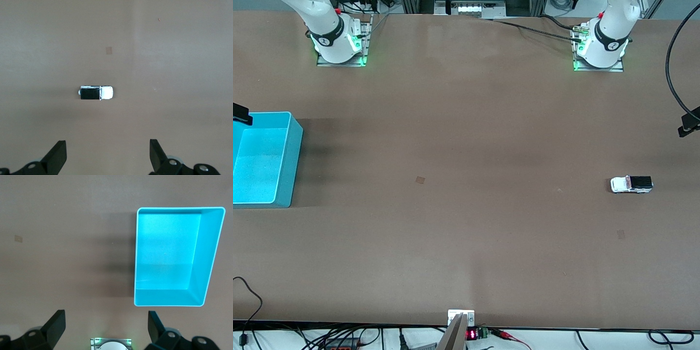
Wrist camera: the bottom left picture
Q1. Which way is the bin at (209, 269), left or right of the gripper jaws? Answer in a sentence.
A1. Aligning the TCP with the bin at (209, 269) requires a shift to the right.

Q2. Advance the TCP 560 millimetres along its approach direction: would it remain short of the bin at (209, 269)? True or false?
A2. False.

